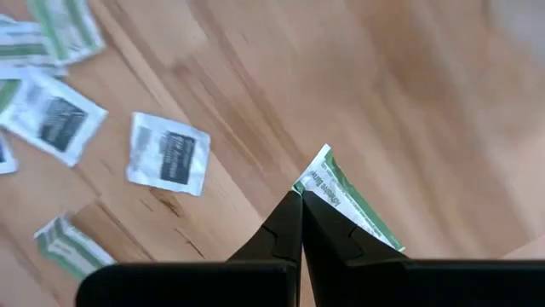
Looking through the camera, pixel (71, 263) is about 22 centimetres away.
Looking through the camera, pixel (177, 27) is about 18 centimetres away.
Looking through the camera, pixel (88, 98) is about 19 centimetres away.
Looking through the camera, pixel (394, 251) is about 6 centimetres away.
Looking through the camera, pixel (358, 73) is about 19 centimetres away.
Looking through the camera, pixel (372, 20) is about 18 centimetres away.
The photo places pixel (48, 251) at a depth of 21 centimetres.
